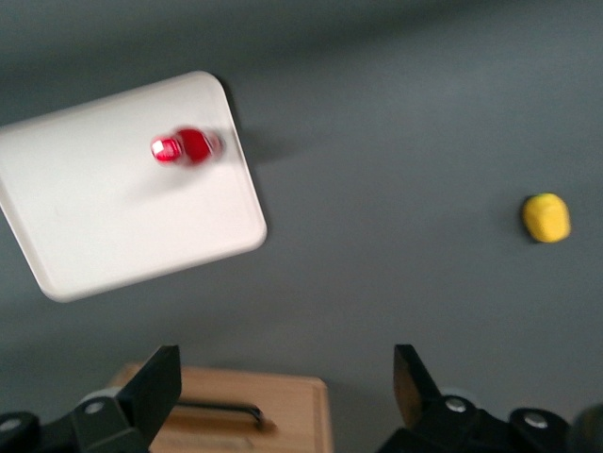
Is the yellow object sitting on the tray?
No, it is on the grey surface away from the tray.
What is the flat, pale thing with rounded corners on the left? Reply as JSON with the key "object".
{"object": "tray"}
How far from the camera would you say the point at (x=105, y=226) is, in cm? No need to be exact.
Close to 56 cm.
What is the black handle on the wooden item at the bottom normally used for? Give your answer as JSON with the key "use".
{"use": "pulling something open"}
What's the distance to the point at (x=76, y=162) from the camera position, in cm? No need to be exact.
The camera is 53 cm from the point at (x=76, y=162).
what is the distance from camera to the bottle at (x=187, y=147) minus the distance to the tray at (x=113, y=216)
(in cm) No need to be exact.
Approximately -17 cm.
